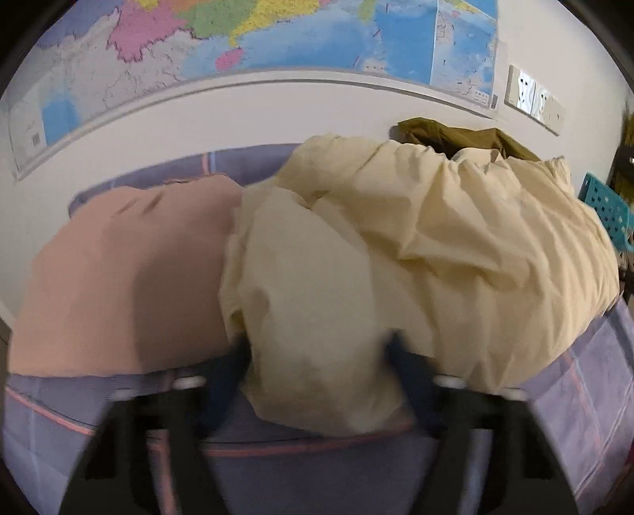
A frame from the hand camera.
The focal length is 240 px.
Could you estimate how far the surface at [353, 414] is from the camera (millimeters)? Answer: 91 mm
At what distance from the camera does the surface at [330, 380] appear (millimeters)? Answer: 92 mm
Where along the depth axis is the surface at [384, 446], counting from the camera (millimeters)? Answer: 113 mm
The surface at [320, 117] is how far from the surface at [353, 414] (millimeters)? Answer: 324 mm
Depth of the surface at [165, 257] from the viewer (millimeters)? Answer: 134 mm
I'm wondering how far the surface at [174, 154] is from the surface at [332, 440]. Measure in millimeters. Answer: 366 mm
What is the Euclidean distance between the surface at [165, 257] and the surface at [330, 380] (millimeters)? Answer: 123 mm
depth from camera for the surface at [320, 117]
Measure in millimeters. Answer: 275 mm
